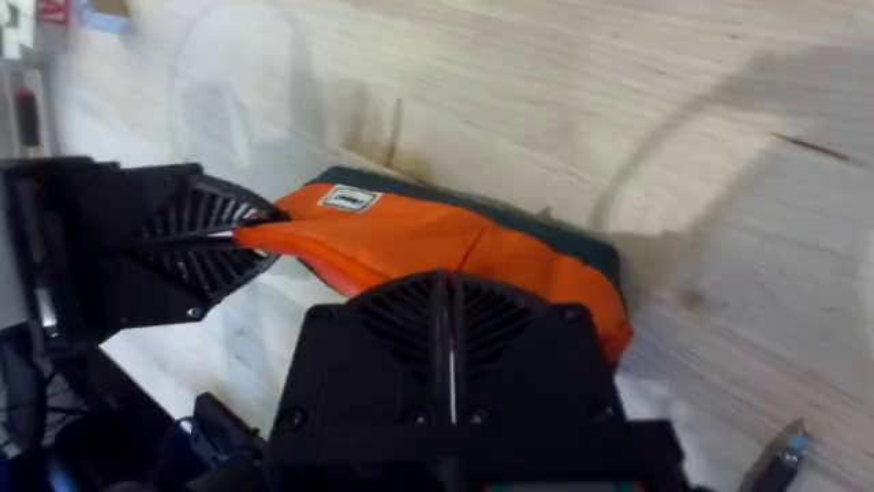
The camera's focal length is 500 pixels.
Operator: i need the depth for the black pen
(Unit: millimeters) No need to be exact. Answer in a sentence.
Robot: The estimated depth of the black pen from the camera is 234 mm.
